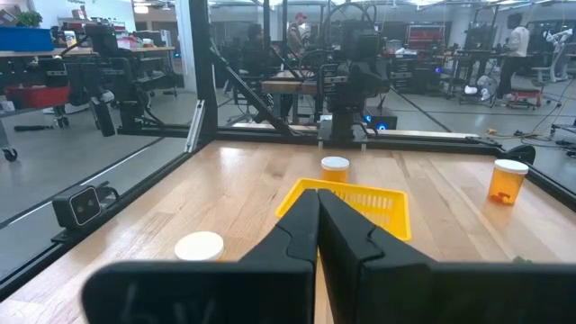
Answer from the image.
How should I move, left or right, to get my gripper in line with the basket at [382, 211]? right
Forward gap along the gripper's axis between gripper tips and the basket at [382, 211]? 25.6 cm
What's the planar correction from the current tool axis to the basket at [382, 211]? 11.9 cm to the right; 14.8 cm down
